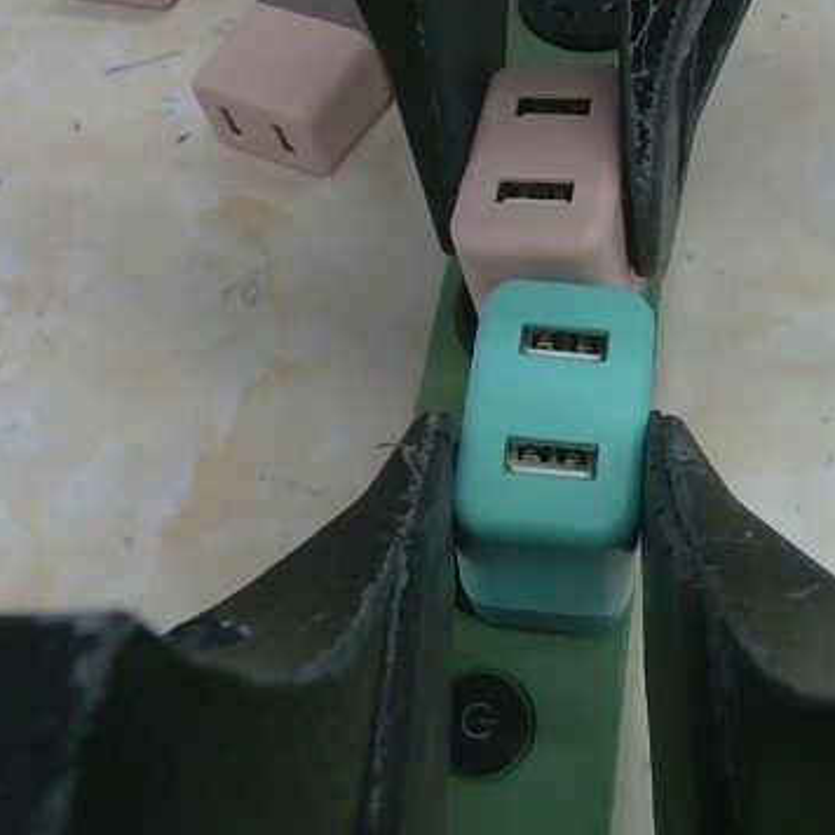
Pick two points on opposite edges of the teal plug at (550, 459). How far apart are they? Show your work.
Actual span ≈ 5.1 cm
Opposite edges: (535, 626), (566, 285)
Apparent span = √((566 - 535)² + (626 - 285)²) = 342 px
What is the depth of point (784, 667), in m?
0.061
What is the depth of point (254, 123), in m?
0.270
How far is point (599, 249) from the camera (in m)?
0.157
